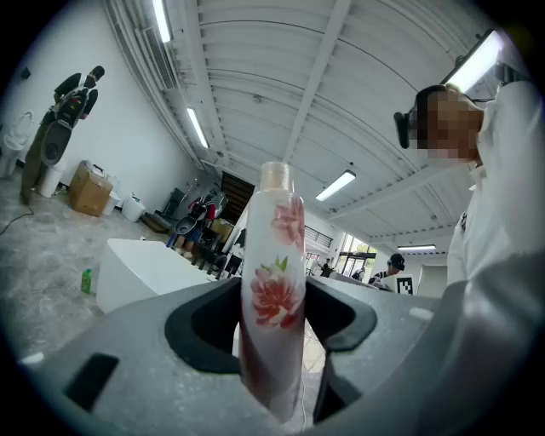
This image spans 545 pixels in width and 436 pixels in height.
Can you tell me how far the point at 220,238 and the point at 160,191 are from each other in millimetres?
2689

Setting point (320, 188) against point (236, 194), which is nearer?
point (320, 188)

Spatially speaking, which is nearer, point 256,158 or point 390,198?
point 390,198

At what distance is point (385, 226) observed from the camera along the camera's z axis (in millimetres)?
3004

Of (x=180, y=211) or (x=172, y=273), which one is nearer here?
(x=172, y=273)

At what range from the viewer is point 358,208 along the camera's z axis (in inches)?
104.25

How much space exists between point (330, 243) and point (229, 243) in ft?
13.089

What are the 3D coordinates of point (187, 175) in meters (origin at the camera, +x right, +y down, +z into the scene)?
(-3.416, -1.549, 4.396)

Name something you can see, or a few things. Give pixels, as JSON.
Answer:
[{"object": "floral bottle", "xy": [274, 255]}]

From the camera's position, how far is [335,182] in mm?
2131

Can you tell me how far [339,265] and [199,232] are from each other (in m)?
5.354

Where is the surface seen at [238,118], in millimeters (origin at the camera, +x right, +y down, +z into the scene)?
(-702, -1865, 2094)

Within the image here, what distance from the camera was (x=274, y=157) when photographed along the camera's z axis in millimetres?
2797

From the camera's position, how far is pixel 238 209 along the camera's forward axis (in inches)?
212.36

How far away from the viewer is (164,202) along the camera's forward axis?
380.0cm

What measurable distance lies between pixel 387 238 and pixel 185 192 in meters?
7.699

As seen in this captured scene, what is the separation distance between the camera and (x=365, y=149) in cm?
156.2

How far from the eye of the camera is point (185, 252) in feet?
8.645
